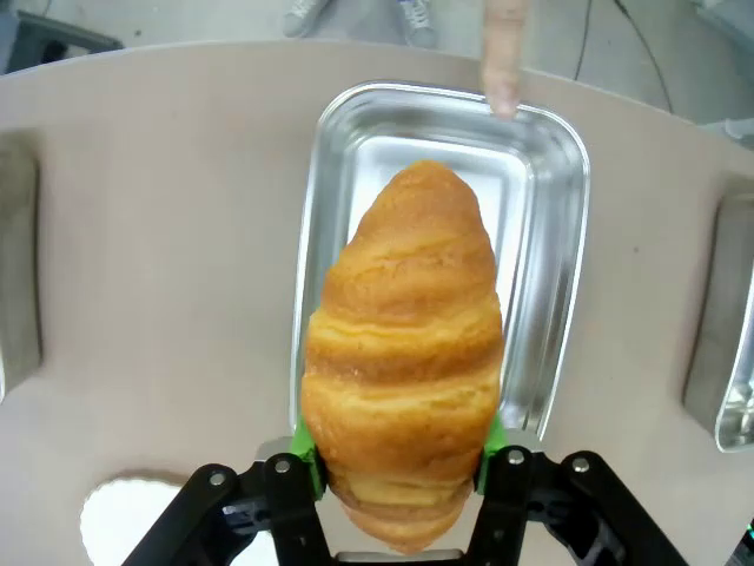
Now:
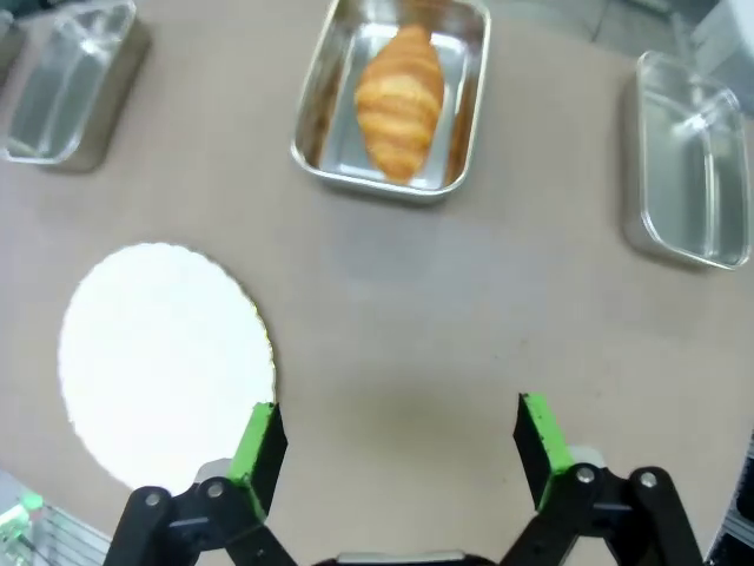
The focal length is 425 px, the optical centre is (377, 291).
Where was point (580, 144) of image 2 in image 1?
[661, 295]
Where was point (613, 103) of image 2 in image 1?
[706, 221]
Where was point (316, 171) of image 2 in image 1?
hidden
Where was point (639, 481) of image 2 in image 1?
on the gripper
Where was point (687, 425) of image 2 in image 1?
[701, 527]
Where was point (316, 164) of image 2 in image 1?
hidden
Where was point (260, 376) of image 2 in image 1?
out of view
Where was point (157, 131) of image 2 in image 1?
[93, 316]
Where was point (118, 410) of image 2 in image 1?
out of view
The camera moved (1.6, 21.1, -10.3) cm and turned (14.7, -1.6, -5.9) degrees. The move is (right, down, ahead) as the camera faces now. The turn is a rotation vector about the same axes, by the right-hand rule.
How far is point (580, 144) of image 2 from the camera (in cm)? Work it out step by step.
Match in image 1: (661, 295)
Lens distortion: too large to triangulate
Estimated depth ≈ 32.8 cm
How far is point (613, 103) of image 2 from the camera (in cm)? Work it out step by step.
Match in image 1: (706, 221)
Lens distortion: too large to triangulate
Estimated depth ≈ 32.9 cm
